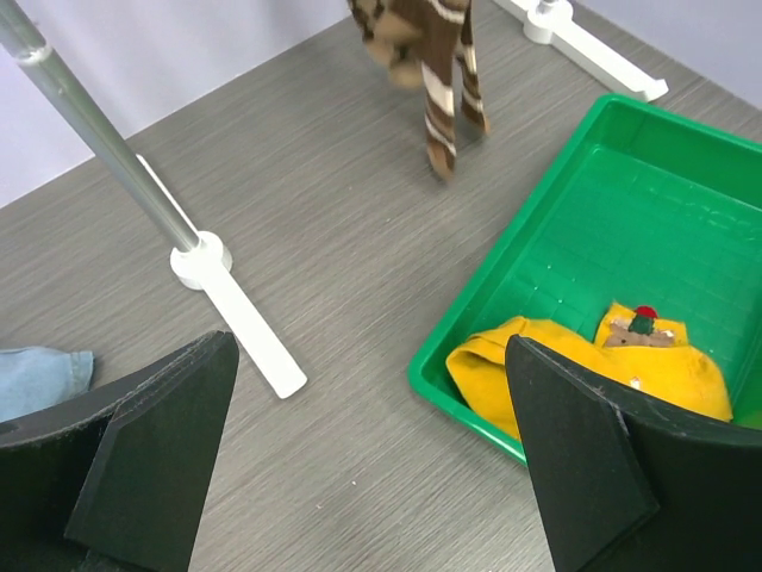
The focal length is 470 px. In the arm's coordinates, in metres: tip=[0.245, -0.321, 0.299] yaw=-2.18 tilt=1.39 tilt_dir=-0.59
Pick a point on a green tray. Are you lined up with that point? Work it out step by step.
Green tray: at (644, 213)
Going straight down, the gripper lands at: (410, 473)
Offset right in the image ≈ 0.249 m
Offset up in the image ≈ 0.242 m
Image right, in the arm's axes = (cos(yaw), sin(yaw)) = (cos(-2.18), sin(-2.18)) = (-0.572, -0.820)
Image up, in the arm's axes = (-sin(yaw), cos(yaw)) = (0.820, -0.572)
Move = offset right × image right + offset up × image up = 0.249 × (-0.572, -0.820) + 0.242 × (0.820, -0.572) = (0.056, -0.343) m
Goal = tip + move = (0.245, -0.321) + (0.056, -0.343) = (0.301, -0.664) m
Length of the move = √(0.056² + (-0.343)²) = 0.348 m
Lined up (within 0.02 m)? 0.348 ≥ 0.02, so no
